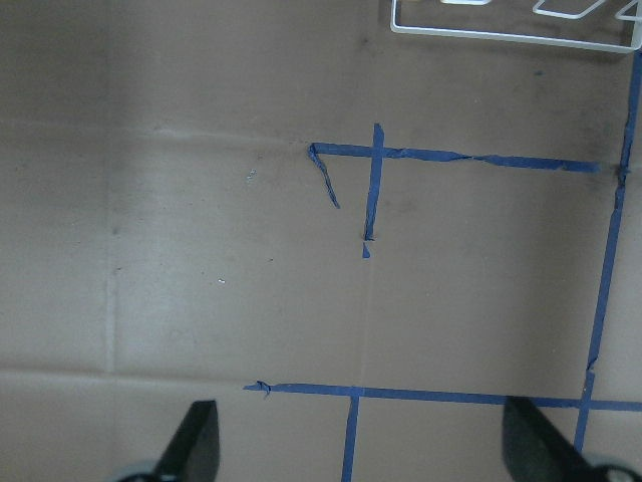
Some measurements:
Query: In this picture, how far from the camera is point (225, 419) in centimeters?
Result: 48.0 cm
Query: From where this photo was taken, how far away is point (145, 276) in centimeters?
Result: 45.6 cm
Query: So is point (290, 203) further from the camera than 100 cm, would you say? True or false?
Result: False
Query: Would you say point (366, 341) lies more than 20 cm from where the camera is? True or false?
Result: True
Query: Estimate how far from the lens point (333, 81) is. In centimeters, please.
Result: 43.3 cm
